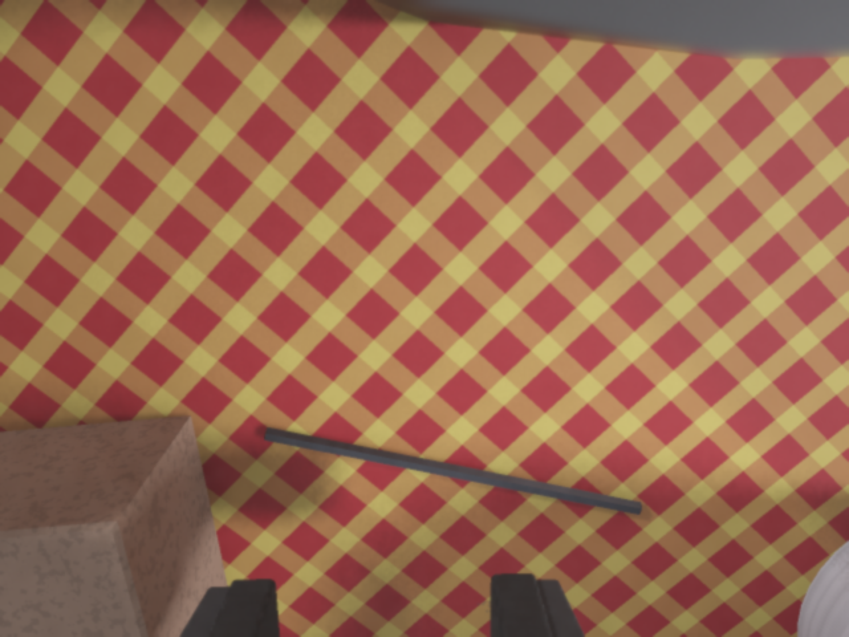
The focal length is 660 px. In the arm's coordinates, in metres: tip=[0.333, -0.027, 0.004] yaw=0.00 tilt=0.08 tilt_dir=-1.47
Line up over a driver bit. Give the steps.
Driver bit: at (451, 470)
Going straight down, the gripper lands at: (391, 476)
Error right in the image ≈ 0.013 m
Error up in the image ≈ 0.003 m
Image right, in the arm's axes = (cos(yaw), sin(yaw)) = (cos(0.00), sin(0.00)) = (1.000, 0.000)
Image up, in the arm's axes = (-sin(yaw), cos(yaw)) = (0.000, 1.000)
Move = error right · image right + error up · image up = 0.013 · (1.000, 0.000) + 0.003 · (0.000, 1.000) = (0.013, 0.003) m
Goal = tip + move = (0.333, -0.027) + (0.013, 0.003) = (0.346, -0.024) m
Length of the move = √(0.013² + 0.003²) = 0.013 m
Already lined up (within 0.02 m)? 0.013 < 0.02, so yes
